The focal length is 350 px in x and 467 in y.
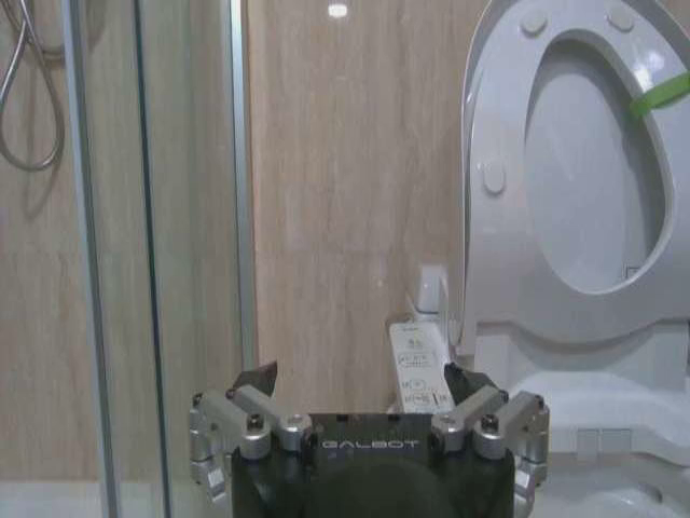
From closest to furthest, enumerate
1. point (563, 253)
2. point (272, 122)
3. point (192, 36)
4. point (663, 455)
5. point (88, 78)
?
point (88, 78), point (663, 455), point (563, 253), point (192, 36), point (272, 122)

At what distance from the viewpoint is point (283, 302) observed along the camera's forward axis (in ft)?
2.77

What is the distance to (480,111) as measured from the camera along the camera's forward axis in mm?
525

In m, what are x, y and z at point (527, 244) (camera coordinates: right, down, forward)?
(0.252, -0.021, 0.492)

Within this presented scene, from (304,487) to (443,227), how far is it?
30.84 inches

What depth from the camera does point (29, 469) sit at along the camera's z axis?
33.93 inches

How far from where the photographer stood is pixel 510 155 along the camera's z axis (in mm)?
507

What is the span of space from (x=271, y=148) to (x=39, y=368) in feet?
2.30

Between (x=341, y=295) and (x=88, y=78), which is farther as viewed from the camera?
(x=341, y=295)

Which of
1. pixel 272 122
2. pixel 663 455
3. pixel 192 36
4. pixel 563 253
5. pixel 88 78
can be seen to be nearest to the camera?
pixel 88 78

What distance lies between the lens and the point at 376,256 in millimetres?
852

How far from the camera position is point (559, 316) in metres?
0.50

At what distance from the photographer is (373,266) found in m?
0.85

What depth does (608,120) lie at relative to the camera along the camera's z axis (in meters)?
0.55

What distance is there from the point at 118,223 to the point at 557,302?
23.36 inches

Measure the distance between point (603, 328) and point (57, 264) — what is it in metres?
1.13

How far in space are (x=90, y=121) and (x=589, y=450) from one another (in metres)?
0.68

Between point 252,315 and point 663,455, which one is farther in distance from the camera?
point 252,315

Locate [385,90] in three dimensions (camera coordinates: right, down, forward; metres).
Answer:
(0.087, -0.309, 0.830)

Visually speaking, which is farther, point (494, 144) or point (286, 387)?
point (286, 387)

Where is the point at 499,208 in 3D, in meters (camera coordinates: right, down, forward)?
(0.214, -0.058, 0.494)

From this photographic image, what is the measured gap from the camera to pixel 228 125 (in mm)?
784

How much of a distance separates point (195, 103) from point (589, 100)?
69.3 cm
